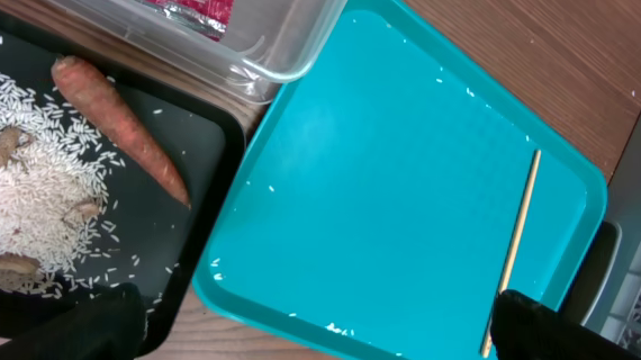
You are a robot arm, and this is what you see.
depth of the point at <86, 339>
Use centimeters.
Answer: 7 cm
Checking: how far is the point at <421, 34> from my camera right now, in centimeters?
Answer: 32 cm
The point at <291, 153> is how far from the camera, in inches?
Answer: 12 in
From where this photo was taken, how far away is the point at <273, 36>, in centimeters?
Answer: 29 cm
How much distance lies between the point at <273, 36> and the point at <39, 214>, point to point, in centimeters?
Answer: 21 cm
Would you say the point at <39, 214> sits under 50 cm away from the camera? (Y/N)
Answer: Y
